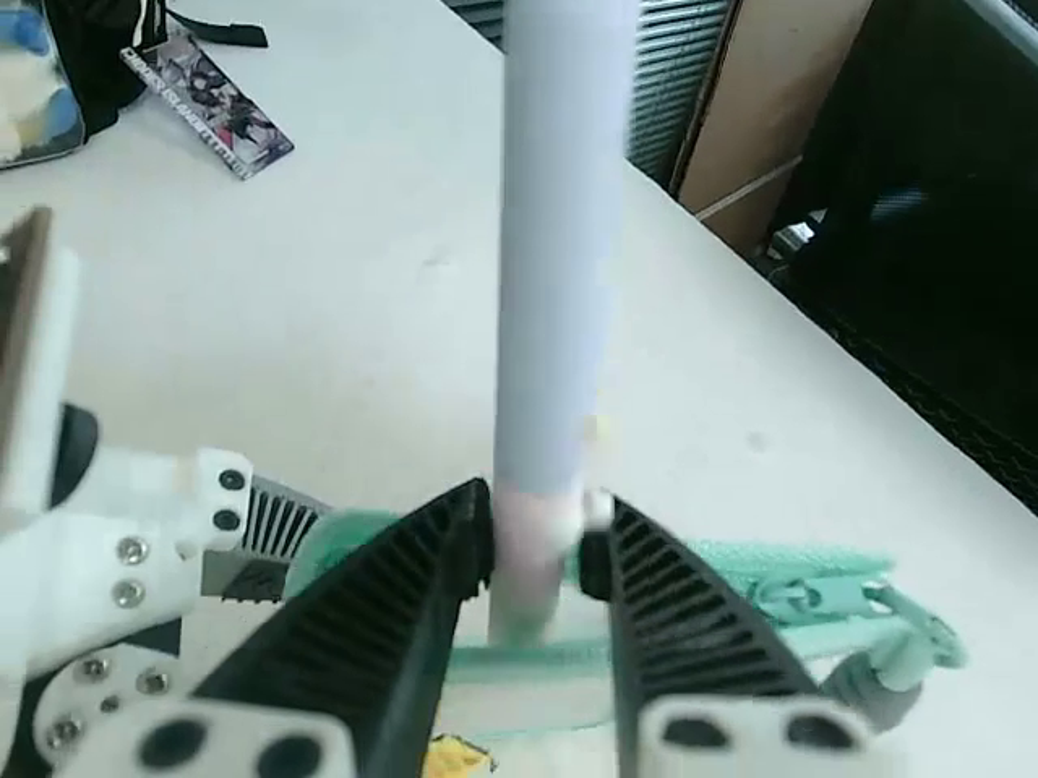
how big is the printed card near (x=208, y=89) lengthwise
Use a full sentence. The actual length of the printed card near (x=208, y=89) is close to 101 millimeters.
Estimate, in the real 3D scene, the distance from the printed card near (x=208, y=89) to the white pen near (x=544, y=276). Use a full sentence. The printed card near (x=208, y=89) and the white pen near (x=544, y=276) sit about 484 millimeters from each other.
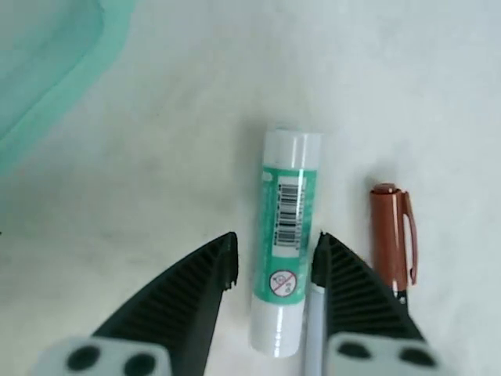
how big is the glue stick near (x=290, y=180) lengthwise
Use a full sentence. The actual length of the glue stick near (x=290, y=180) is close to 92 millimeters.
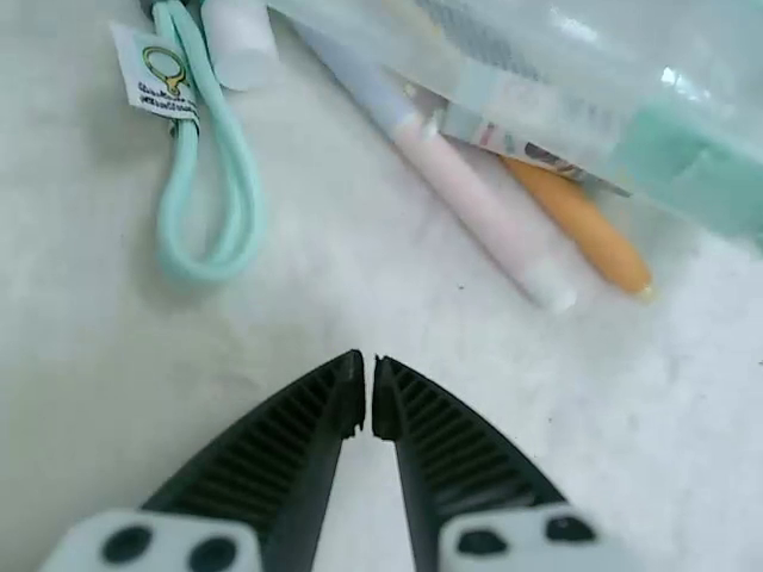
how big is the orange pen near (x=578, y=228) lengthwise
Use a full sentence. The actual length of the orange pen near (x=578, y=228) is close to 53 millimeters.
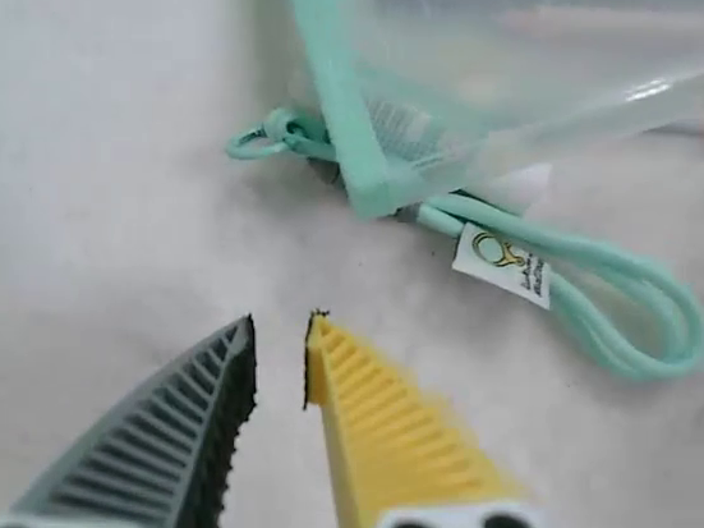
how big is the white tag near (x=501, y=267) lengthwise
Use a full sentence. The actual length of the white tag near (x=501, y=267) is close to 31 millimeters.
